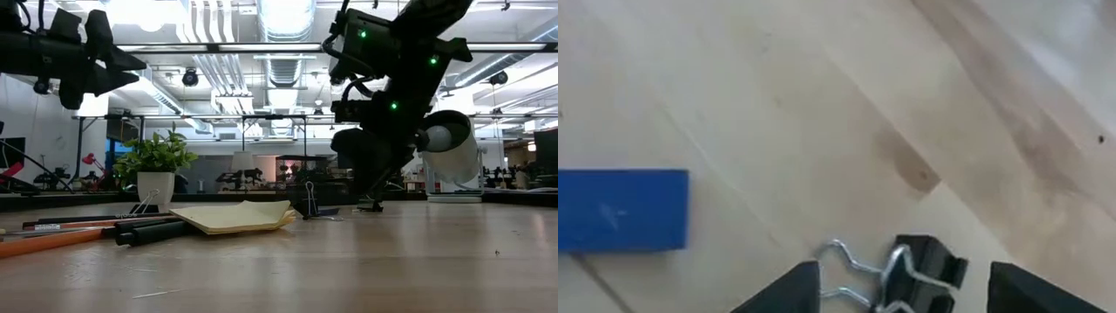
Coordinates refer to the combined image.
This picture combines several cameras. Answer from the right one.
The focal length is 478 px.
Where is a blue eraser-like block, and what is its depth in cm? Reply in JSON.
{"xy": [580, 211], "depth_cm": 11.3}
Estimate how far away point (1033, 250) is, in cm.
14.4
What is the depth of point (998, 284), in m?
0.100
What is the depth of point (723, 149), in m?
0.130
